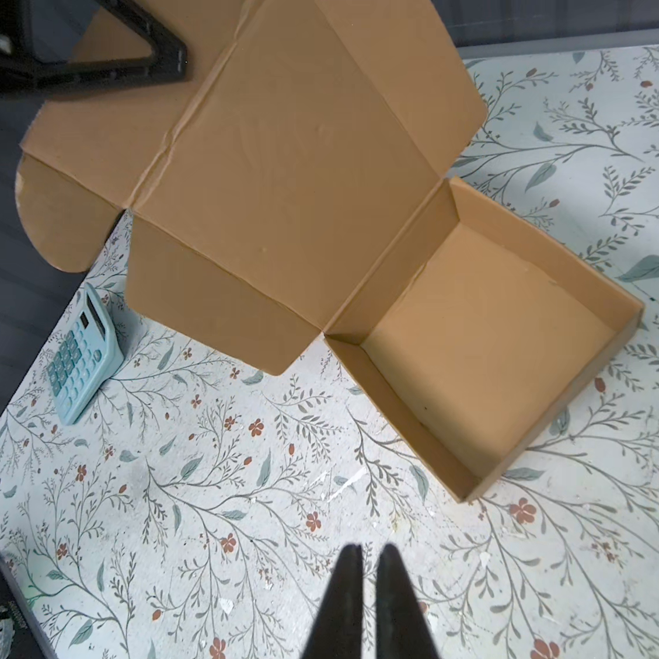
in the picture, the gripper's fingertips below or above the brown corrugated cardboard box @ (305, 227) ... below
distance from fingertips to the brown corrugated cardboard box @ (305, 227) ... 0.205 metres
